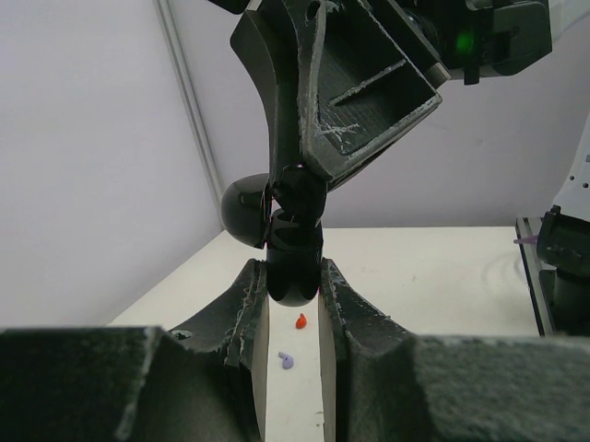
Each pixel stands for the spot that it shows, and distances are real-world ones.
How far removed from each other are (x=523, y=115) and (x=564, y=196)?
322mm

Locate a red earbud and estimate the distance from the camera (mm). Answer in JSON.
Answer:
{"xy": [301, 320], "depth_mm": 561}

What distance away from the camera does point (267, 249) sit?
126mm

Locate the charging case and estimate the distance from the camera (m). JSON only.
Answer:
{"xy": [293, 262], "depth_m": 0.123}

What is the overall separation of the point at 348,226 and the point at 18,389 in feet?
2.902

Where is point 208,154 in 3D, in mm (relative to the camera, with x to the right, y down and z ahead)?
(-230, -187, 960)

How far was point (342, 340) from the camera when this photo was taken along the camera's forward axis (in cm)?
7.1

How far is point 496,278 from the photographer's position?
0.567m

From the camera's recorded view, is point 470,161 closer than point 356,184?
Yes

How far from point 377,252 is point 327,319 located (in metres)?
0.652

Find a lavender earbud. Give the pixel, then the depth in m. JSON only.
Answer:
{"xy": [287, 360], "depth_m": 0.493}

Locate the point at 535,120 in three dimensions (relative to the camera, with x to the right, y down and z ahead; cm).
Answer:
(44.1, -19.2, 65.8)

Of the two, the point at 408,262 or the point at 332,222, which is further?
the point at 332,222

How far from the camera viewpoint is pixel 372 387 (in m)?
0.048

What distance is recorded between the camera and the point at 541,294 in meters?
0.512

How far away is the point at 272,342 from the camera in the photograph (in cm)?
54.2

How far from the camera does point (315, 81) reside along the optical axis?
0.426 feet

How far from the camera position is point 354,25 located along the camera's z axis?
158 millimetres

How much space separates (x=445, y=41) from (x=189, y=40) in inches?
30.41

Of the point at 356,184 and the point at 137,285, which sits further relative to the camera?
the point at 356,184

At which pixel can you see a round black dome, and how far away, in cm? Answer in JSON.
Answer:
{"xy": [244, 215], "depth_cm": 12.3}
